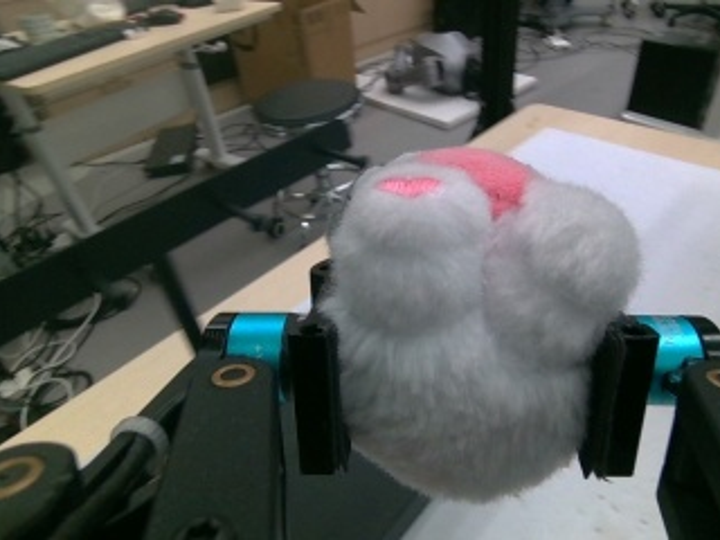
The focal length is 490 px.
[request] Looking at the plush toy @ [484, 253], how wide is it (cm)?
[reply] 4.4 cm
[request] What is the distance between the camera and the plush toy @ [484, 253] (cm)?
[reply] 7.8 cm
